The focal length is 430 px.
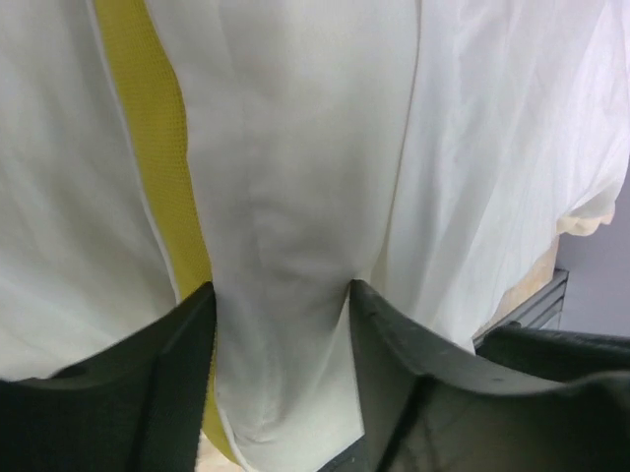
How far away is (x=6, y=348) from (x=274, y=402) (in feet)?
0.35

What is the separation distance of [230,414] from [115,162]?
0.361 feet

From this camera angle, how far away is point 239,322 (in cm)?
13.9

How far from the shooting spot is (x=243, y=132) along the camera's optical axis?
0.13 metres

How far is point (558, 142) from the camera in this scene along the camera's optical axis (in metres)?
0.30

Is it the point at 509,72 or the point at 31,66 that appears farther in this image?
the point at 509,72

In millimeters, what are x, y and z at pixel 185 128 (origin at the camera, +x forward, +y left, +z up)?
(122, 38, 32)

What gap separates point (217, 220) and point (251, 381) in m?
0.06

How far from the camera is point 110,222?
172mm

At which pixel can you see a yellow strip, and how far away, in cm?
(153,147), 13.3 cm

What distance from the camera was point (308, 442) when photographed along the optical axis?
18.5cm

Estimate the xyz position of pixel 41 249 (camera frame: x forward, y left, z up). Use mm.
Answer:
(159, 108, -5)

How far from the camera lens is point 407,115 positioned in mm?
163

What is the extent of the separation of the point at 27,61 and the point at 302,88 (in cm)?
10.3

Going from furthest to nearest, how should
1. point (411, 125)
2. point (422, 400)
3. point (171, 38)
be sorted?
1. point (411, 125)
2. point (171, 38)
3. point (422, 400)

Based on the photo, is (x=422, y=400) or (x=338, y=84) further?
(x=338, y=84)

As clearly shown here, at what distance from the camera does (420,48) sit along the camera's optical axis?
0.16 metres

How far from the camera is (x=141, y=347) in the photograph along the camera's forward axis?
85 millimetres
